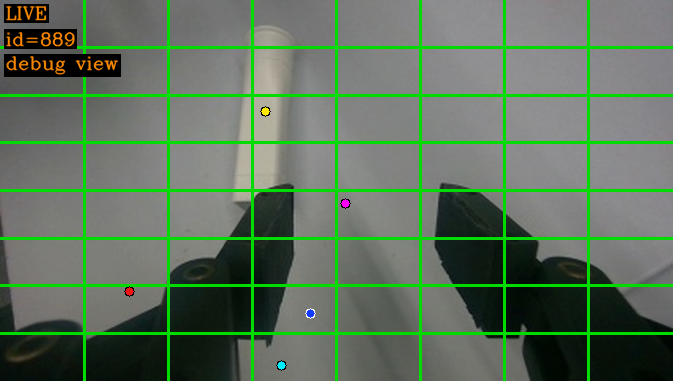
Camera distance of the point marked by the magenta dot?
0.160 metres
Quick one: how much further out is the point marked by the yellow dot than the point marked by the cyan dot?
0.024 metres
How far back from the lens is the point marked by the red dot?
0.154 metres
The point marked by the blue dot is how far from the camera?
0.144 metres
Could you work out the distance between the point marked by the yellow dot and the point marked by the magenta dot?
0.057 metres
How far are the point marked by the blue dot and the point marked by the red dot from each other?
0.083 metres
